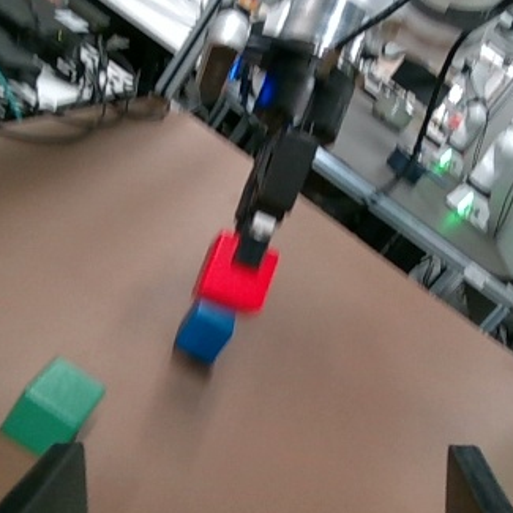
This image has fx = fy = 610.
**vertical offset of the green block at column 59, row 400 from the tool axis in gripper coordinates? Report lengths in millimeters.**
In gripper coordinates, the vertical correction needed to align with the green block at column 59, row 400 is 103 millimeters down.

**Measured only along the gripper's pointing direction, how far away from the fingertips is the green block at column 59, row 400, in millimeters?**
Approx. 308 millimeters.

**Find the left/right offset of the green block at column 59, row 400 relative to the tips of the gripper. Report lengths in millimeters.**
187 millimeters to the left to line up with the green block at column 59, row 400.

